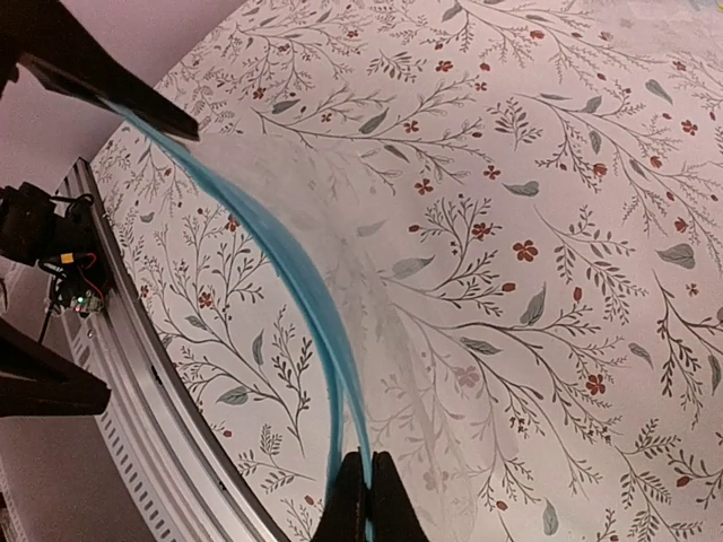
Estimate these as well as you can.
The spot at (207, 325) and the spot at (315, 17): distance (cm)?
Roughly 39.1 cm in a straight line.

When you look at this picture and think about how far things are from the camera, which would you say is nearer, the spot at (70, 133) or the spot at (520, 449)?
It's the spot at (520, 449).

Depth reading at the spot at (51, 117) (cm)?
Roughly 44.3 cm.

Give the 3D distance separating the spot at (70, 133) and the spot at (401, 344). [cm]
The distance is about 62.6 cm.

